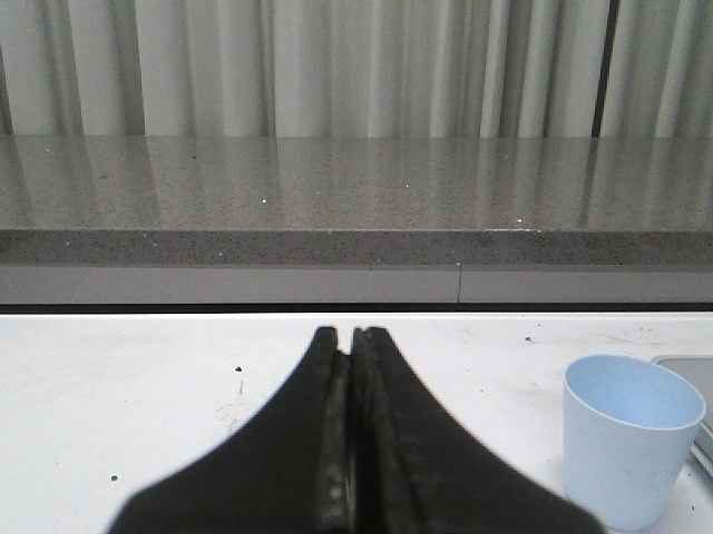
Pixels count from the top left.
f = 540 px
Question: Where along the depth axis is the spot at pixel 210,452, counting from the camera?
Answer: about 7.0 cm

Question: Depth estimate for the spot at pixel 655,435, please.
Answer: about 29.4 cm

Question: i need the depth for the spot at pixel 132,213
Answer: about 62.5 cm

Question: What's the camera depth reading for the spot at pixel 281,89?
Answer: about 111.3 cm

Question: Using depth, how far is the spot at pixel 604,294 from the spot at pixel 655,435?
Answer: about 33.3 cm

